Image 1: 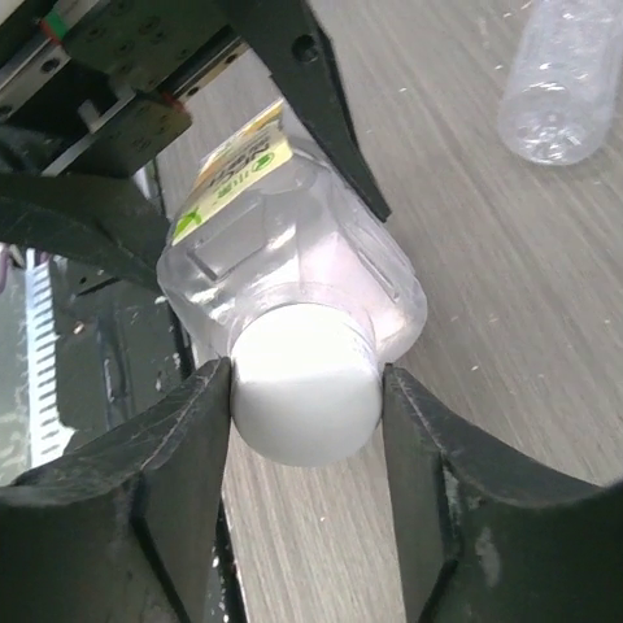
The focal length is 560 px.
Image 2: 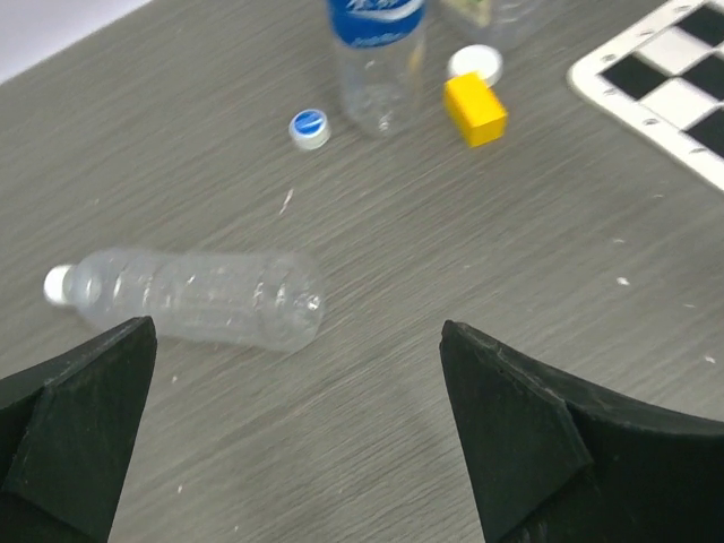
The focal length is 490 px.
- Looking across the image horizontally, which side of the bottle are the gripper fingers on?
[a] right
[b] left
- [a]
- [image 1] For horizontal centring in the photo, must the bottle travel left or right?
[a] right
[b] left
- [b]
